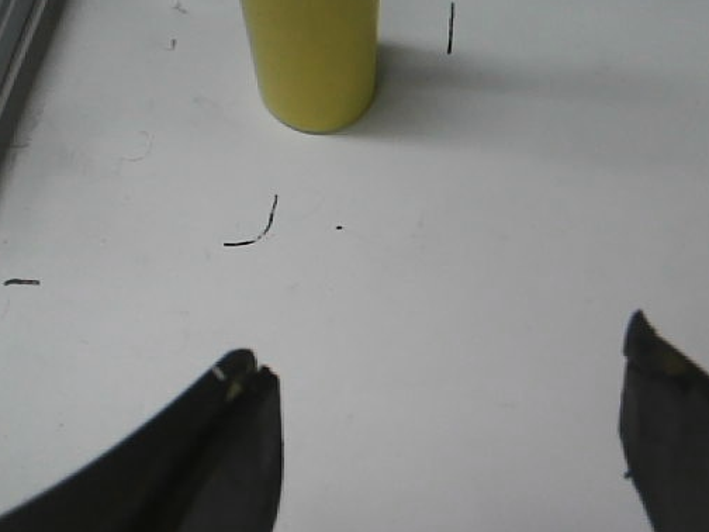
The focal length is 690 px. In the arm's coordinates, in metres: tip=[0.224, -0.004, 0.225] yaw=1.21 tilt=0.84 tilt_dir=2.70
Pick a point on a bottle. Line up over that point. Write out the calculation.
Bottle: pixel (303, 10)
Where the gripper would land: (406, 499)
Error right in the picture ≈ -0.048 m
Error up in the picture ≈ 0.179 m
Picture right, in the arm's axes = (cos(yaw), sin(yaw)) = (cos(1.21), sin(1.21)) = (0.353, 0.936)
Picture up, in the arm's axes = (-sin(yaw), cos(yaw)) = (-0.936, 0.353)
Move = error right · picture right + error up · picture up = -0.048 · (0.353, 0.936) + 0.179 · (-0.936, 0.353) = (-0.184, 0.018) m
New position = tip + move = (0.224, -0.004) + (-0.184, 0.018) = (0.040, 0.014) m
Distance to move = √((-0.184)² + 0.018²) = 0.185 m
Lined up before the move (within 0.02 m)? 0.185 ≥ 0.02, so no
